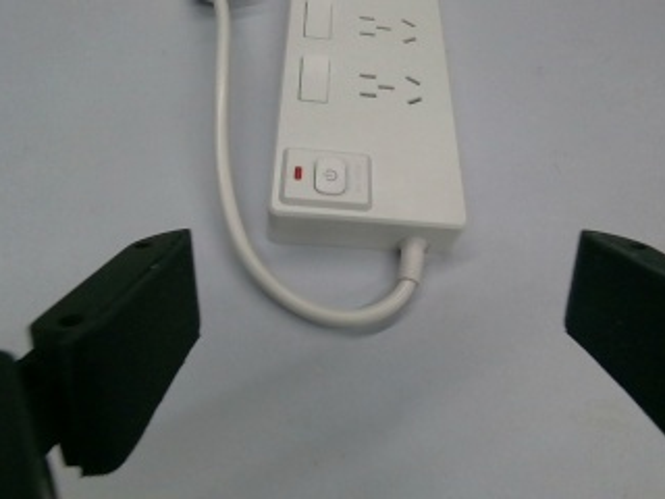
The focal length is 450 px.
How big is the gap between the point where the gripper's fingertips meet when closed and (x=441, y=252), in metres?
0.103

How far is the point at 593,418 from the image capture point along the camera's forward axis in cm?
18.4

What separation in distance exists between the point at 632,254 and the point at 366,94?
0.533ft

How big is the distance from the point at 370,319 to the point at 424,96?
11.6cm

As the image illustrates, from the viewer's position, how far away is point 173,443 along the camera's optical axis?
0.165m

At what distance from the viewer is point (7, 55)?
23.8cm

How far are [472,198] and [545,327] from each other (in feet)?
0.236

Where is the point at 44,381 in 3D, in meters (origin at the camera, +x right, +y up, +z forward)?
(-0.042, -0.019, 0.068)

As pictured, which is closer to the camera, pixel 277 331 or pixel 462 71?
pixel 277 331

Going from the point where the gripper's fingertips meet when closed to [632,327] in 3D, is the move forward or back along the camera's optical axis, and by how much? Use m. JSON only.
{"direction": "back", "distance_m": 0.030}

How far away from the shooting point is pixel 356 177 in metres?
0.195

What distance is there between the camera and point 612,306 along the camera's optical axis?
8.6cm

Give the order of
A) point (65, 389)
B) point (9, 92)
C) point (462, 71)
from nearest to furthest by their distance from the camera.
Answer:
point (65, 389) < point (9, 92) < point (462, 71)

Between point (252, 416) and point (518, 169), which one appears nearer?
point (252, 416)

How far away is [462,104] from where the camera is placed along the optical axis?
0.257 metres

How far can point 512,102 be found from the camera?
26.3cm

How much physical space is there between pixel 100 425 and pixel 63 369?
0.037 feet

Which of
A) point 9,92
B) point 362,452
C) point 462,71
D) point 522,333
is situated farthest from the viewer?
point 462,71

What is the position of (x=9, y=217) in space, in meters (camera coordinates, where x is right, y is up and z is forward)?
(-0.139, 0.014, 0.198)

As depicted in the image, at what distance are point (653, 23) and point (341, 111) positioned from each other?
0.897 feet

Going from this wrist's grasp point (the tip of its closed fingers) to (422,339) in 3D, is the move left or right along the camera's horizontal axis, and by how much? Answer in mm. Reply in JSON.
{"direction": "right", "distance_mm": 24}

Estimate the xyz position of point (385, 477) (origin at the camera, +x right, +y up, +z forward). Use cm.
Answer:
(2.0, -8.5, 16.7)

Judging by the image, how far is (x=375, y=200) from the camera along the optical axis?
19.3cm

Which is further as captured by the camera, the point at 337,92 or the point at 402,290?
the point at 337,92

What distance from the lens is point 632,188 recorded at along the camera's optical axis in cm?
24.4

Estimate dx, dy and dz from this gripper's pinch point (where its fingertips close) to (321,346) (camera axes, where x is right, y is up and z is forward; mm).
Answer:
(-20, -33, 75)

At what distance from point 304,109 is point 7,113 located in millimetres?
145
